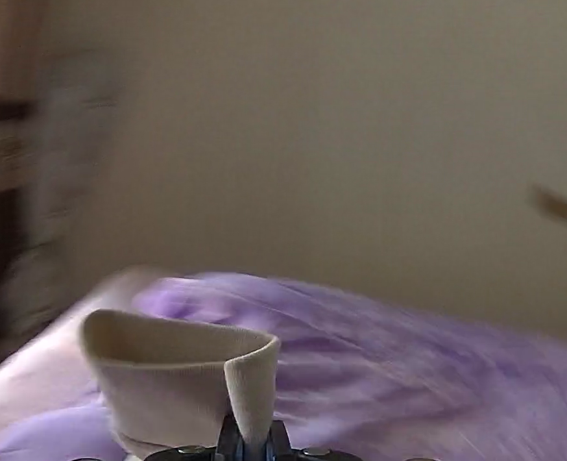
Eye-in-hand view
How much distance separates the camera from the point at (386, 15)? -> The depth is 176.7 centimetres.
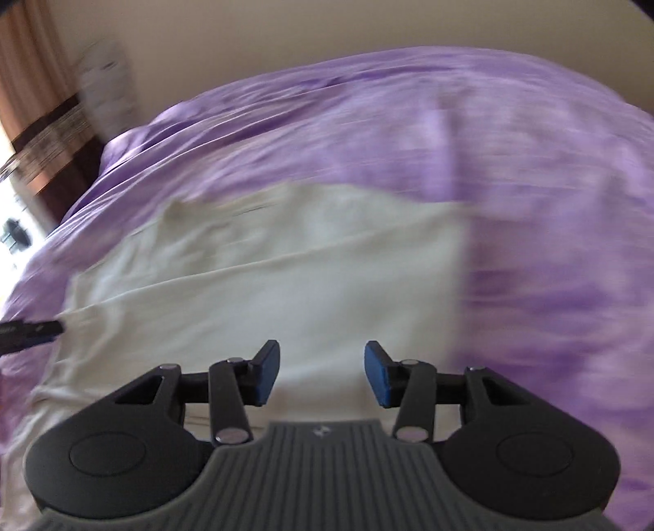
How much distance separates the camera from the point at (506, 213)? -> The depth is 27.2 centimetres.
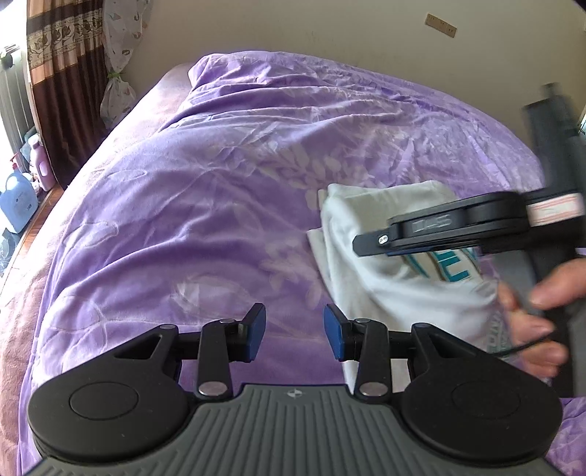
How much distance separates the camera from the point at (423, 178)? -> The depth is 46.5 centimetres.
